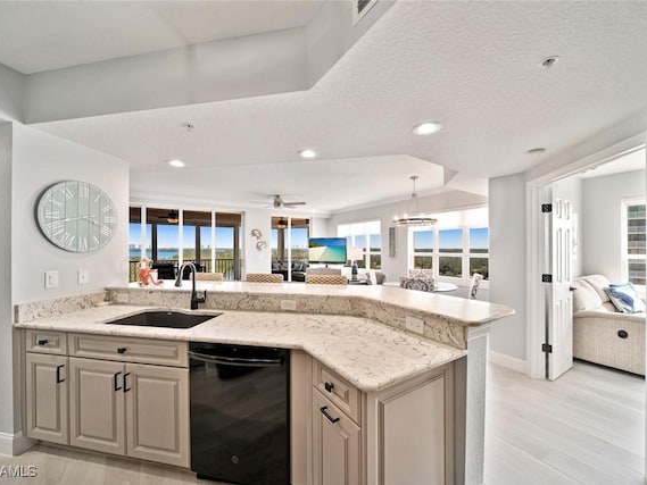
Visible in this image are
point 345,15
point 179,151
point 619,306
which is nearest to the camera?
point 345,15

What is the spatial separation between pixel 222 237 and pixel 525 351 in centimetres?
649

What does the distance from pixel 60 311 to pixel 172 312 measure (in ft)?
2.54

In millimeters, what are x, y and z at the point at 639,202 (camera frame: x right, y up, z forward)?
(4329, 547, 3968)

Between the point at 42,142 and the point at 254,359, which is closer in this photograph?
the point at 254,359

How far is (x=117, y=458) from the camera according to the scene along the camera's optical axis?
1909 mm

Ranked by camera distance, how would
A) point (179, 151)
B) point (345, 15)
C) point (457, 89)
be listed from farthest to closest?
point (179, 151)
point (457, 89)
point (345, 15)

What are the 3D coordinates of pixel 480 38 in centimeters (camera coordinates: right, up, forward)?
(62, 81, 114)

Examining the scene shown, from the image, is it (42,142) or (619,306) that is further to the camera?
(619,306)

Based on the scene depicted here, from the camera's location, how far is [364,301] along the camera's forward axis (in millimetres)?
2145

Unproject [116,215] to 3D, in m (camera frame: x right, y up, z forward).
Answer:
(-1.91, 0.25, 2.64)

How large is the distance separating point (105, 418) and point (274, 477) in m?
1.16

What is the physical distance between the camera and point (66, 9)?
1436 mm

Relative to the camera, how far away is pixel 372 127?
1.99m

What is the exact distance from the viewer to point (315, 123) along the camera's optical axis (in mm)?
1916

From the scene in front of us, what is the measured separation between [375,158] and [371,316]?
227 cm

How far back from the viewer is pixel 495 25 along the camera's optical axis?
1081 millimetres

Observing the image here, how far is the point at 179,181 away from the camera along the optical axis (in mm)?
4961

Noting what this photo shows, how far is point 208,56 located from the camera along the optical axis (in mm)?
1637

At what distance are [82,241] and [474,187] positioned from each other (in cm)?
453

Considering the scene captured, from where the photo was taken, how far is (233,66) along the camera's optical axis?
5.27ft

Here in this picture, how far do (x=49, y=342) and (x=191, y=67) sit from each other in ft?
6.60

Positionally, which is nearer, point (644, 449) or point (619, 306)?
point (644, 449)
